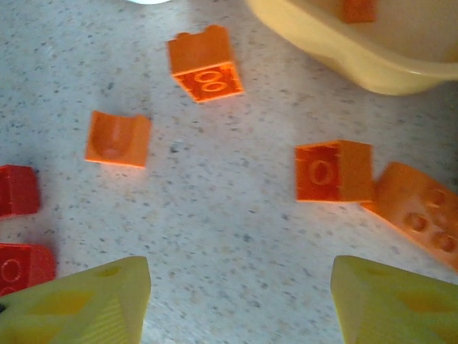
[request] Which direction, left or right, do you sweep the paler orange block @ (434, 217) to get it farther from the gripper, as the camera sees it?
[reply] Right.
[request] Should a stitched panorama frame go on the right or left edge to reveal more space on the side of the gripper opposite the paler orange block @ (434, 217)?
[reply] Left.
[request] If you covered the right half of this photo with your hand, would most of the orange brick @ (333, 169) still be visible?
[reply] No.
